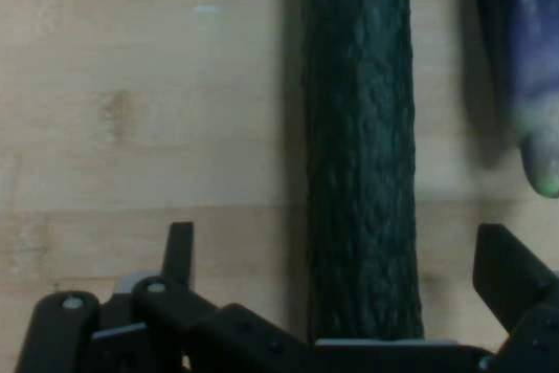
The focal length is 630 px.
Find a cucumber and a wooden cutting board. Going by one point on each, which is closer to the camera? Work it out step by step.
Cucumber: at (358, 51), depth ≈ 19.4 cm
Wooden cutting board: at (97, 51), depth ≈ 24.1 cm
Comparison: 19.4 < 24.1
Closer to the camera: cucumber
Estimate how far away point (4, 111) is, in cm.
23.6
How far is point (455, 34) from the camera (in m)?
0.232
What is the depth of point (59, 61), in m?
0.241
